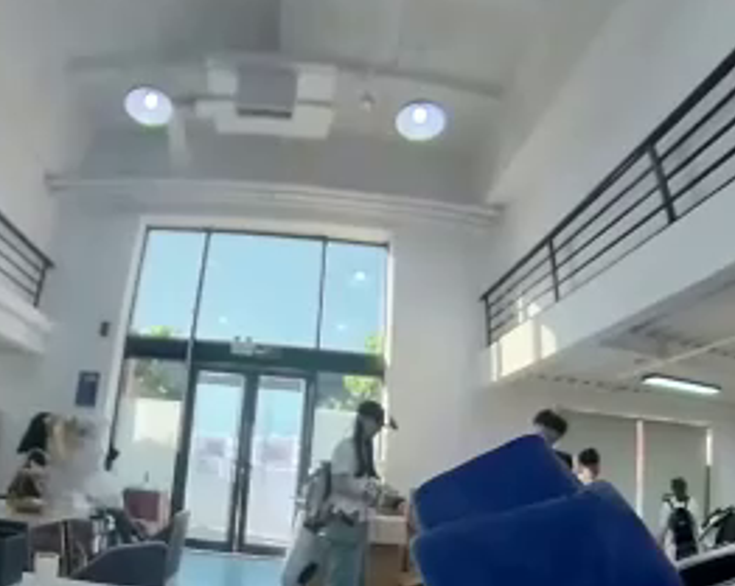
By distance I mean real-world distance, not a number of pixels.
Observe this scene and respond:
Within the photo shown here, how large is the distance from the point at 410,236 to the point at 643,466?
4730 mm

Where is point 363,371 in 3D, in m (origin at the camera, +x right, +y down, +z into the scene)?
(-0.040, 1.001, 5.465)

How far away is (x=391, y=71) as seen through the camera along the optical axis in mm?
5509

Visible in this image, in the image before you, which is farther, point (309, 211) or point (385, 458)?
point (309, 211)

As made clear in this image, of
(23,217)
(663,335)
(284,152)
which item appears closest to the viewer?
(663,335)

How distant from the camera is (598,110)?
4.102 m

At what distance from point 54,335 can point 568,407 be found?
22.736 feet

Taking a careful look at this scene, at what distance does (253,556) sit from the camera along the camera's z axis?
4.195 m

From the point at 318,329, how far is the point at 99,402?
2962 mm

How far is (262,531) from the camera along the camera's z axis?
14.242 feet

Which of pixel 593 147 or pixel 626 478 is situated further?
pixel 626 478

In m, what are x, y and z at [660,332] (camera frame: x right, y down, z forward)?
(2.768, 0.234, 3.781)

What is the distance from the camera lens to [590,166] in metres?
4.211

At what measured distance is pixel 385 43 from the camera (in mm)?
5220

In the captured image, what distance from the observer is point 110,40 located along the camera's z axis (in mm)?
4720

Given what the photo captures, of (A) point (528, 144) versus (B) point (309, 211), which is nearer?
(A) point (528, 144)

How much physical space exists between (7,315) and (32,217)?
5.095 feet

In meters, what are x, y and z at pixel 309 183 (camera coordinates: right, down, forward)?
(-0.736, -1.476, 5.806)

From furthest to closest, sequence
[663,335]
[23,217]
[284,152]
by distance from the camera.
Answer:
1. [284,152]
2. [23,217]
3. [663,335]

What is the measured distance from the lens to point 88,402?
171.65 inches

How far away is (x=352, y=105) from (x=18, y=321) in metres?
5.026

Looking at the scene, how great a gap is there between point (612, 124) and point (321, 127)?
3.219 metres

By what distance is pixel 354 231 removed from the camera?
6198 millimetres
